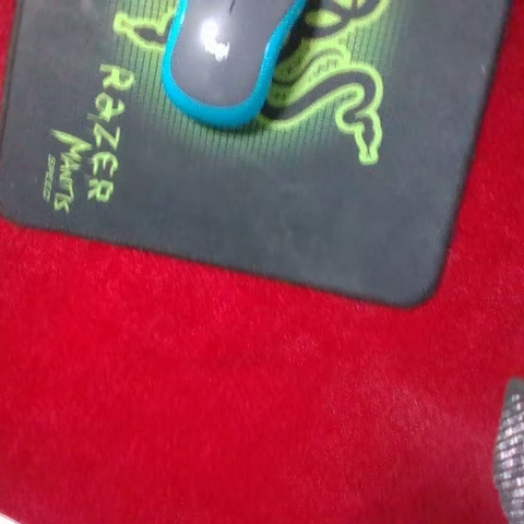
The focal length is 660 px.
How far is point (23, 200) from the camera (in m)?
0.369
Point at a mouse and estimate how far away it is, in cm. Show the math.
Position in the image: (224, 43)
Edges: (170, 33), (274, 68)
Size in pixels = √((274 - 170)² + (68 - 33)²) = 110 px
Actual size ≈ 5.3 cm
Depth = focal length × actual size / size in pixels = 660 × 5.3 / 110 = 31.8 cm
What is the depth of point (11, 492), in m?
0.390
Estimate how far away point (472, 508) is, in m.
0.366
